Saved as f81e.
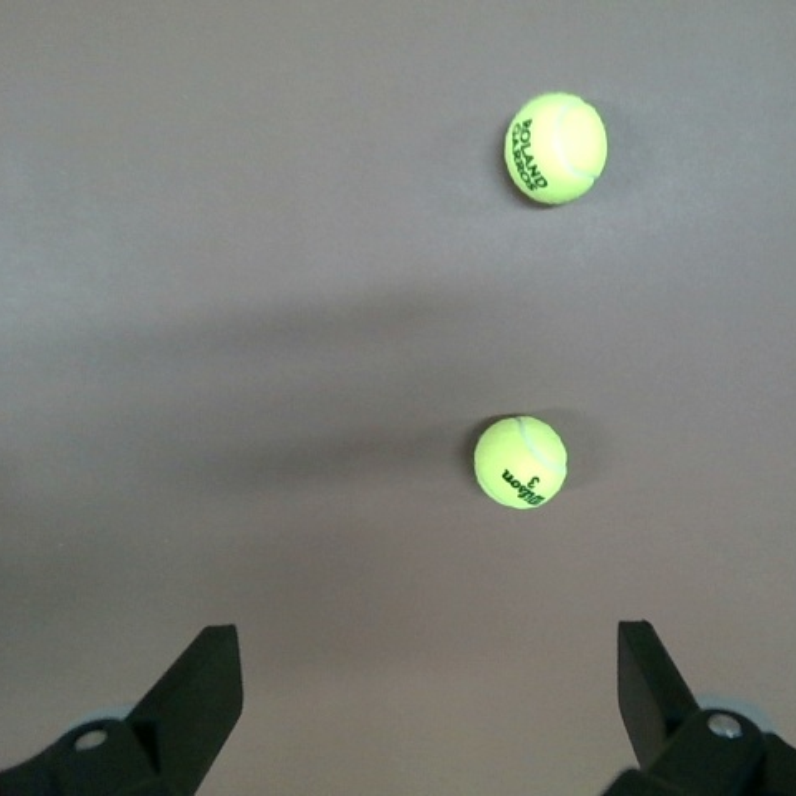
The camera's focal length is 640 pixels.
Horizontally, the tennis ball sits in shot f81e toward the right.
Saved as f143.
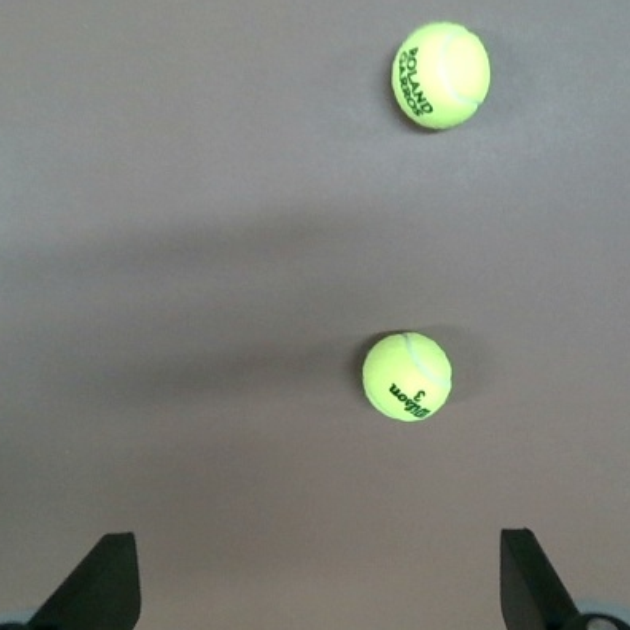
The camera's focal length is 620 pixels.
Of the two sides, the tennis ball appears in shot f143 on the right.
